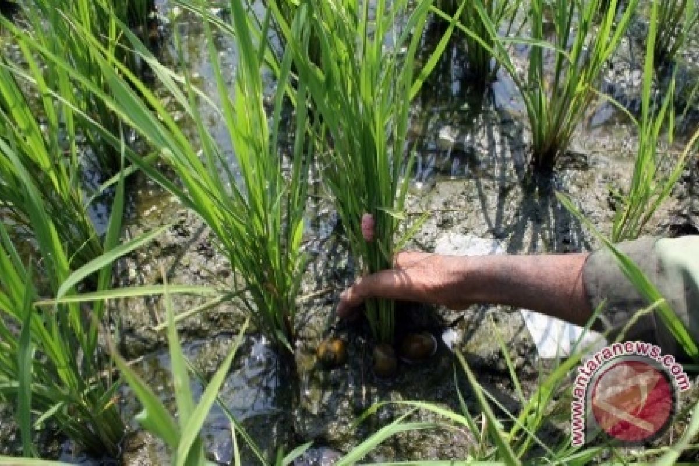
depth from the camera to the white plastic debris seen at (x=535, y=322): 133.9 cm
